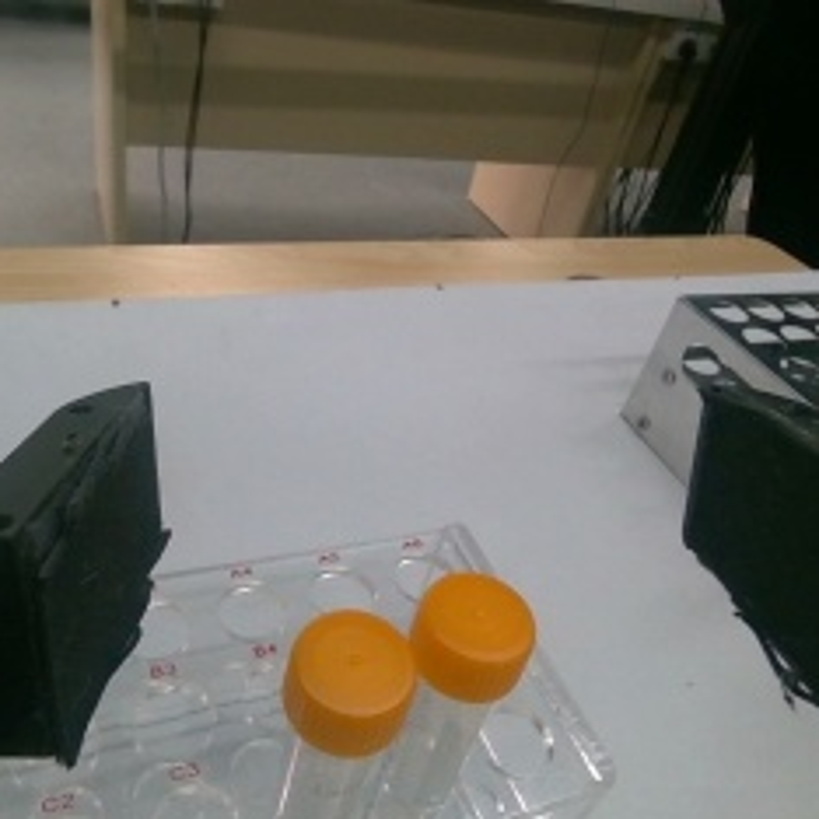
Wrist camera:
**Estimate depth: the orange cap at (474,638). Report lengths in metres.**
0.127

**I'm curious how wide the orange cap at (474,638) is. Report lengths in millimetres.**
19

